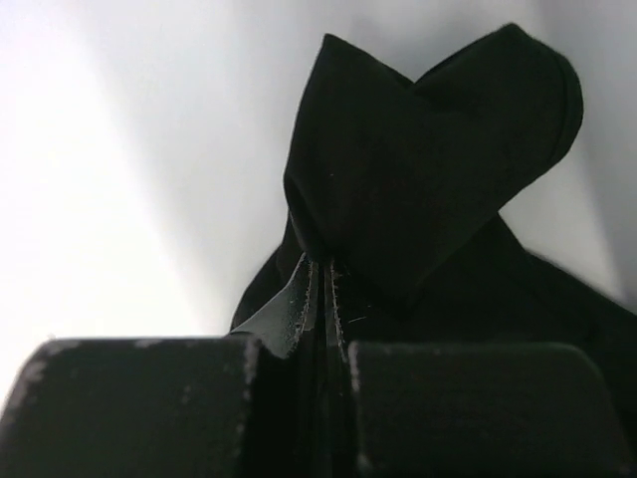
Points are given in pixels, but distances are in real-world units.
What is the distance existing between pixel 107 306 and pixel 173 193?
0.089 m

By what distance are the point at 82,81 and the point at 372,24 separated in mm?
166

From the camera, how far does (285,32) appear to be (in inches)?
7.26

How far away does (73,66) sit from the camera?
0.217 meters

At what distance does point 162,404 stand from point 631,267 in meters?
0.199

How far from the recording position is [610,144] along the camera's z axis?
6.20 inches

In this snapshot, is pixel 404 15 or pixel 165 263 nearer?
pixel 404 15

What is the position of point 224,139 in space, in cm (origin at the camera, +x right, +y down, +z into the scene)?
(-4.9, -5.5, 20.2)

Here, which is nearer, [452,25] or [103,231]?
[452,25]

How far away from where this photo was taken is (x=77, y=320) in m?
0.251

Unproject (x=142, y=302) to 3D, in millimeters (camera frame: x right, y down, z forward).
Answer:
(-107, 36, 235)

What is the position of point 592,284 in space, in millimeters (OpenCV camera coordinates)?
(124, 18, 169)

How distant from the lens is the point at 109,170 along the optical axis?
224 mm

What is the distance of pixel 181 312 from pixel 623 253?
22.7 cm

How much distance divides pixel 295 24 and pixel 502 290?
162 mm

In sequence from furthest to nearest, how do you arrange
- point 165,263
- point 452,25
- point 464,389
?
point 165,263
point 452,25
point 464,389

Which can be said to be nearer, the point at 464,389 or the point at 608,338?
the point at 464,389

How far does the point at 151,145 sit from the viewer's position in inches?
8.42

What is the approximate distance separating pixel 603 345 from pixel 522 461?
19.2 cm

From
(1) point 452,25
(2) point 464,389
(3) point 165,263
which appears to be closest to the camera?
(2) point 464,389

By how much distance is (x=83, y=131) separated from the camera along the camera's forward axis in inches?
8.81

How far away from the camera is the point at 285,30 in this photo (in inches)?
7.25

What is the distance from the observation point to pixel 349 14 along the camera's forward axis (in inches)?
6.88
